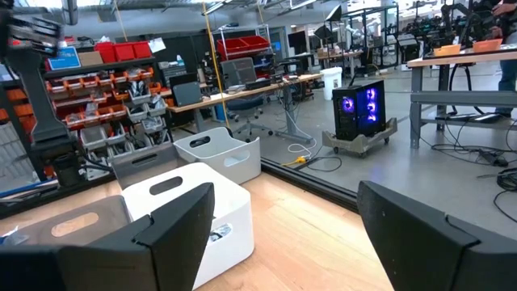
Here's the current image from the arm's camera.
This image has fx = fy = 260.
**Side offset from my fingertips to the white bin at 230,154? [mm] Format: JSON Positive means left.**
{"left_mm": 70}

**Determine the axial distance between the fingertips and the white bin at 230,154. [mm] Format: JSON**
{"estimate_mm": 383}

